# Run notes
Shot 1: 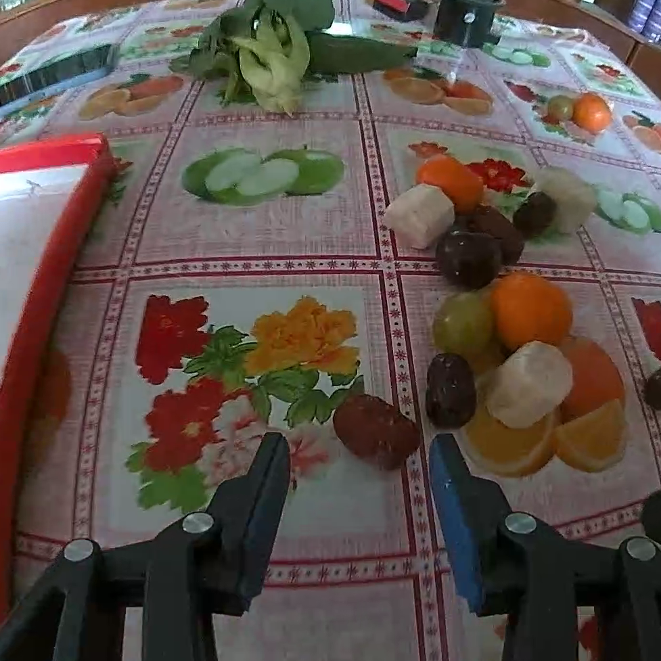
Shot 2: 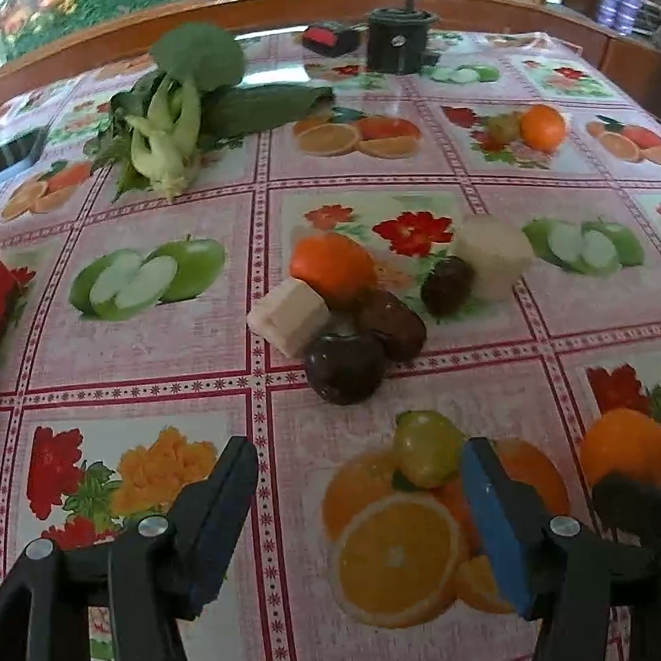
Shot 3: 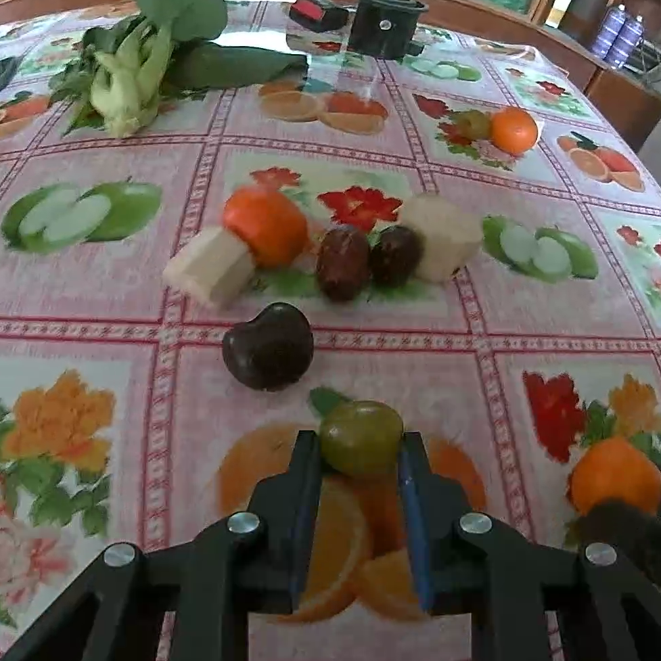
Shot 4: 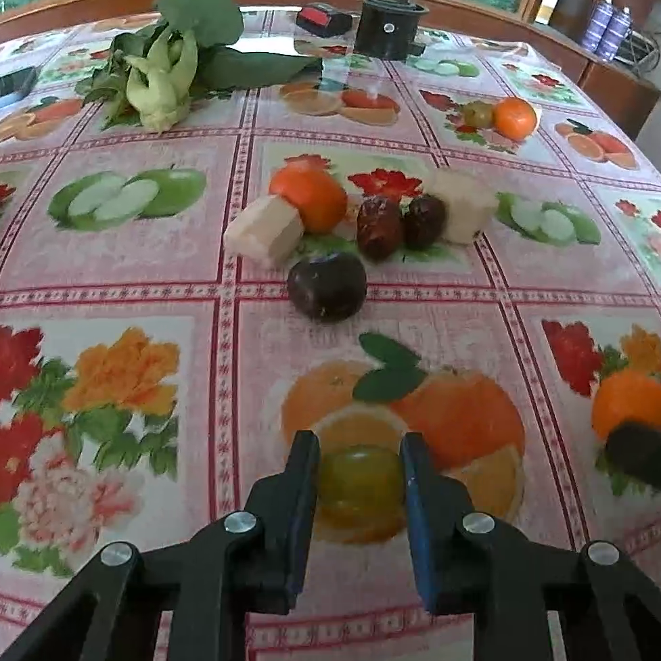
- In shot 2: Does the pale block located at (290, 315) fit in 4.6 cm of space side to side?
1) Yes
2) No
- 1
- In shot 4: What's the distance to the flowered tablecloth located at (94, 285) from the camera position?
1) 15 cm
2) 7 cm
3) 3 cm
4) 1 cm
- 1
